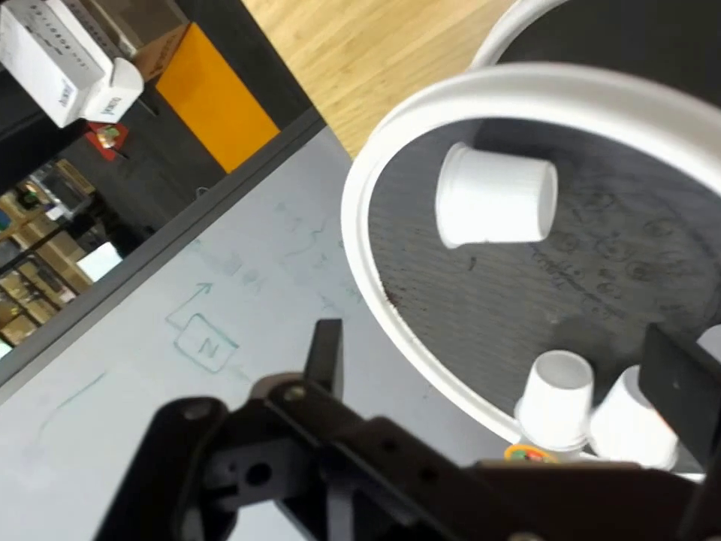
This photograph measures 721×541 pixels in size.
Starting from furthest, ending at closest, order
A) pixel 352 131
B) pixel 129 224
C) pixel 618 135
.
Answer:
pixel 129 224 → pixel 352 131 → pixel 618 135

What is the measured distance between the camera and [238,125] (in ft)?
7.688

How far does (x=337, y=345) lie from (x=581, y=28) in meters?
0.319

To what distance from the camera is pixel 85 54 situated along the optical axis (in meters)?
1.883

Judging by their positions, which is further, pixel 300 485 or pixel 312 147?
pixel 312 147

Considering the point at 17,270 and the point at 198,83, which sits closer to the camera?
the point at 198,83

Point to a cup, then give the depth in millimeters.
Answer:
(558, 401), 325 millimeters

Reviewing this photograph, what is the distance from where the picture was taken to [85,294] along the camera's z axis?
0.909m

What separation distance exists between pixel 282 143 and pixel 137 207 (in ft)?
9.755

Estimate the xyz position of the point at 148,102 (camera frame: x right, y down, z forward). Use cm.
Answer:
(-102.3, -81.4, 274.1)

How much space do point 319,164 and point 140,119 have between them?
2.092 metres

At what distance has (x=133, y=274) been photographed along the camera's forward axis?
3.120 feet

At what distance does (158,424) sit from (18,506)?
88.3 cm

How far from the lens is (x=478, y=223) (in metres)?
0.251

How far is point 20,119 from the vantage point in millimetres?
2236

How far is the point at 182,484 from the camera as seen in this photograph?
0.090 m

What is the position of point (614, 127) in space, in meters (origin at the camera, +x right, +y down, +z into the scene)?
(0.100, -0.056, 0.211)

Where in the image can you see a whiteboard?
[213,390]

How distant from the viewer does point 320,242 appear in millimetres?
1145
